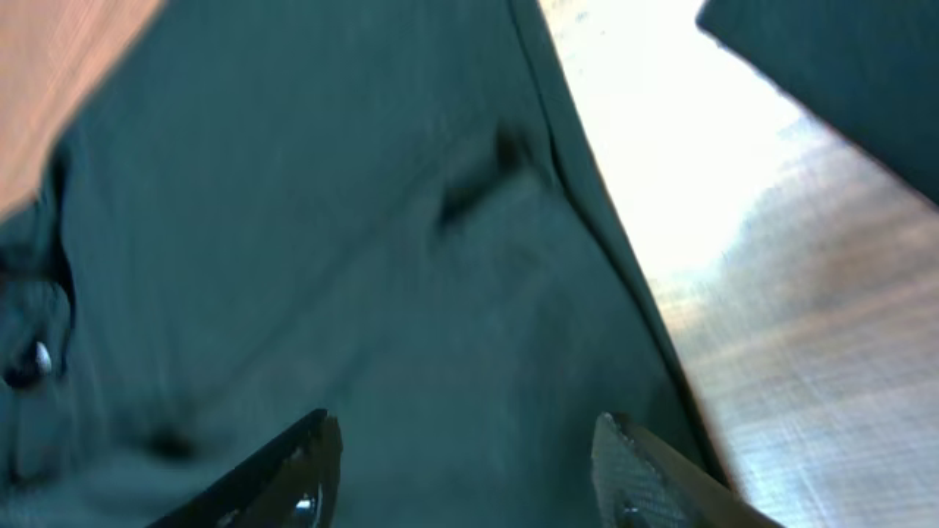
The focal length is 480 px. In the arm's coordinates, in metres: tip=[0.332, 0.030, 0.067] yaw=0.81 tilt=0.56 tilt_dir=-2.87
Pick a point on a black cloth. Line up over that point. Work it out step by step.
Black cloth: pixel (845, 52)
Spot straight below the gripper: (573, 335)
Error right in the image ≈ 0.065 m
Error up in the image ≈ 0.083 m
Image right, in the arm's axes = (cos(yaw), sin(yaw)) = (cos(0.81), sin(0.81)) = (0.689, 0.724)
Image up, in the arm's axes = (-sin(yaw), cos(yaw)) = (-0.724, 0.689)
Move = error right × image right + error up × image up = 0.065 × (0.689, 0.724) + 0.083 × (-0.724, 0.689) = (-0.015, 0.104) m
Target = tip + move = (0.332, 0.030) + (-0.015, 0.104) = (0.317, 0.134) m
Distance to move = √((-0.015)² + 0.104²) = 0.105 m
Lined up before the move (within 0.02 m)? 0.105 ≥ 0.02, so no
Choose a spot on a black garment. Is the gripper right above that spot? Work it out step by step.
Black garment: pixel (317, 233)
Spot straight below the gripper: (573, 335)
Error right in the image ≈ -0.121 m
Error up in the image ≈ 0.028 m
Image right, in the arm's axes = (cos(yaw), sin(yaw)) = (cos(0.81), sin(0.81)) = (0.689, 0.724)
Image up, in the arm's axes = (-sin(yaw), cos(yaw)) = (-0.724, 0.689)
Move = error right × image right + error up × image up = -0.121 × (0.689, 0.724) + 0.028 × (-0.724, 0.689) = (-0.104, -0.068) m
Target = tip + move = (0.332, 0.030) + (-0.104, -0.068) = (0.228, -0.038) m
Distance to move = √((-0.104)² + (-0.068)²) = 0.124 m
Lined up (within 0.02 m)? 0.124 ≥ 0.02, so no
